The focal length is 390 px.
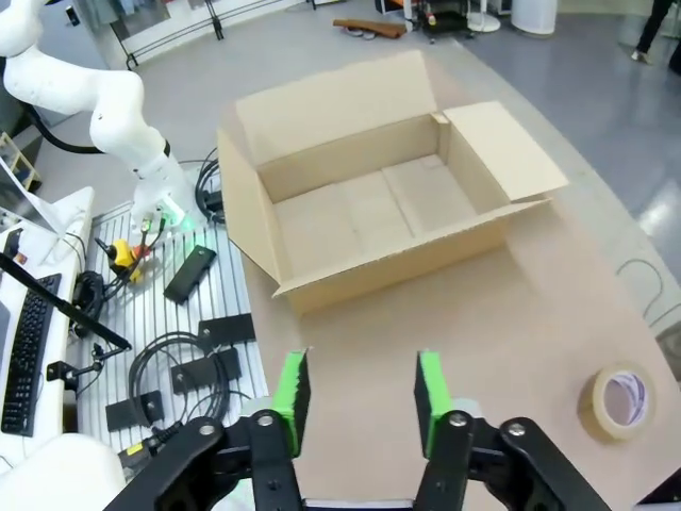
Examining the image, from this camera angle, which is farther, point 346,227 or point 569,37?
point 569,37

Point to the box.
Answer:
(426, 250)

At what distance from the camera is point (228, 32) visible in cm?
338.9

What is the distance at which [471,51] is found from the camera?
251.4 centimetres

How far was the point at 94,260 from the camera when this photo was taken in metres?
0.938

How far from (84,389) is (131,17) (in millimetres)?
3889

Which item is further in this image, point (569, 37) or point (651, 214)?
point (569, 37)

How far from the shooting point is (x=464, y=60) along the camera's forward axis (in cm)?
245.5

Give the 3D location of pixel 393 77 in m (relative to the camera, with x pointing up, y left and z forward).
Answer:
(0.331, -0.089, 0.621)

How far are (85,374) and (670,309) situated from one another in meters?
2.177

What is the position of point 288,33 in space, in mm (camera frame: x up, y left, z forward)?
(2131, 494, 3091)

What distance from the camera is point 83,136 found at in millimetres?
2737

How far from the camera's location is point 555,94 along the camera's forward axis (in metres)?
2.145

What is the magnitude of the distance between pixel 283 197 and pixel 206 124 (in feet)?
6.976

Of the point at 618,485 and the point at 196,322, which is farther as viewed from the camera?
the point at 196,322

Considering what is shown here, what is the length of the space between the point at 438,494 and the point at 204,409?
70.6 cm

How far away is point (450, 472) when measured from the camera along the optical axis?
8.4 cm

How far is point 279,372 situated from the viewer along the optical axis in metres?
0.555
